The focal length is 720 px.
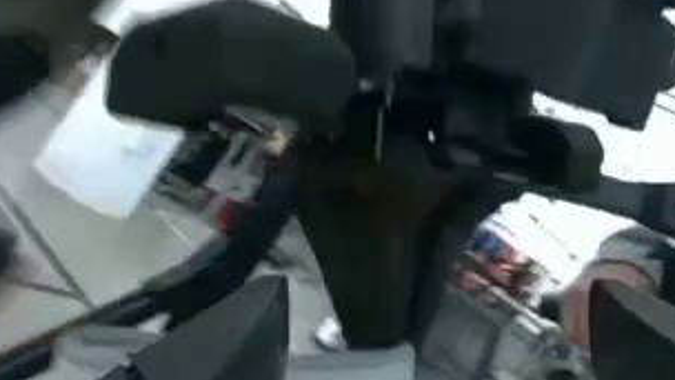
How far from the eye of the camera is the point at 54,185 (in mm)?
4019

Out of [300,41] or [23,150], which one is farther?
[23,150]

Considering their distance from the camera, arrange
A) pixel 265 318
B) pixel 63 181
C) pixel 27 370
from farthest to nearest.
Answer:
pixel 63 181
pixel 27 370
pixel 265 318

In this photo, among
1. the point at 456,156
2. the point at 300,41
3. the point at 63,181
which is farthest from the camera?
the point at 63,181

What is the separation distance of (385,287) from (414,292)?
1.3 centimetres

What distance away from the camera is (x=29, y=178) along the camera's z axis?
12.745 feet

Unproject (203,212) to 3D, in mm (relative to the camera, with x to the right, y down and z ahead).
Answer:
(-979, 162, 5354)

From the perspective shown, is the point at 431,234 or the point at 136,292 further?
the point at 136,292

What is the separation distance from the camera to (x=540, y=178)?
26.1cm

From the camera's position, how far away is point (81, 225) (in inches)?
147.34

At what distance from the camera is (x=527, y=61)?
19.8cm

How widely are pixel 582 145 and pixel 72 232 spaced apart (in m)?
3.61

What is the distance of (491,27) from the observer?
0.20 metres

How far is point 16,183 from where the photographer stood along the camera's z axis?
3713 millimetres

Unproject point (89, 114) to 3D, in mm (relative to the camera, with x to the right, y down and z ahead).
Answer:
(-1366, -420, 4051)

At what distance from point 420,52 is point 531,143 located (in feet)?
0.23

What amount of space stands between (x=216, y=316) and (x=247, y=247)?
49.6 cm

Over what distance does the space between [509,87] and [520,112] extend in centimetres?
2.4

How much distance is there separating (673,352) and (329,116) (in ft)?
0.38

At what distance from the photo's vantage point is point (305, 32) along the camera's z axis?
0.17 metres

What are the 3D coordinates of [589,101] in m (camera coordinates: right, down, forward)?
(0.069, -0.024, 0.193)

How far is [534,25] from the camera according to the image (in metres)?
0.20

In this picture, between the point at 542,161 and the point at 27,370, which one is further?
the point at 27,370
